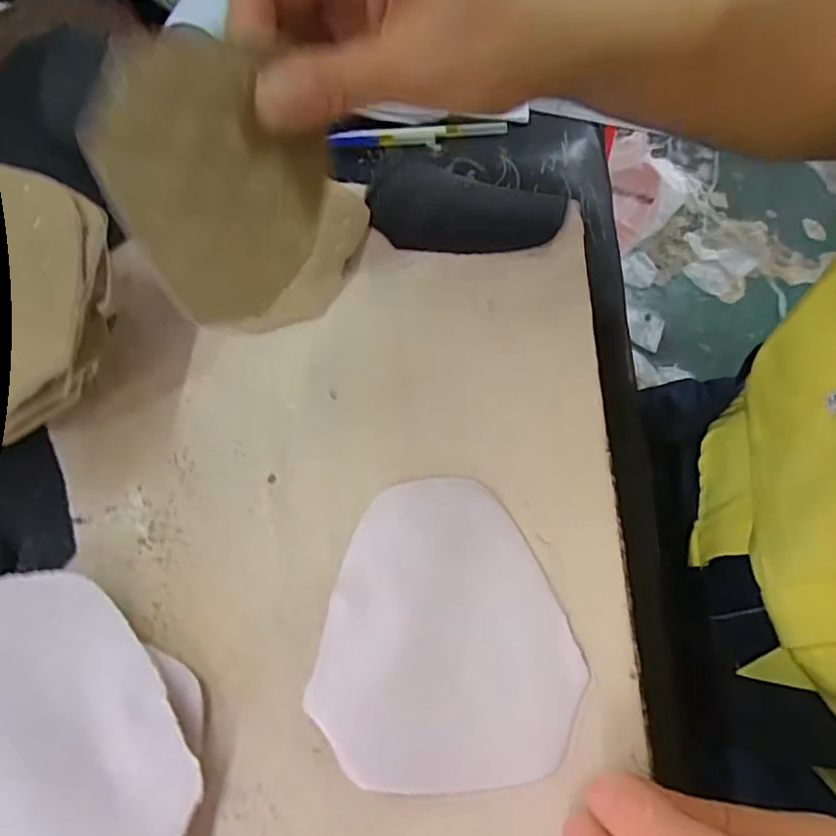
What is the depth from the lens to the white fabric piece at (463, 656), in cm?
21.1
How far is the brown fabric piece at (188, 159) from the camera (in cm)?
20.1
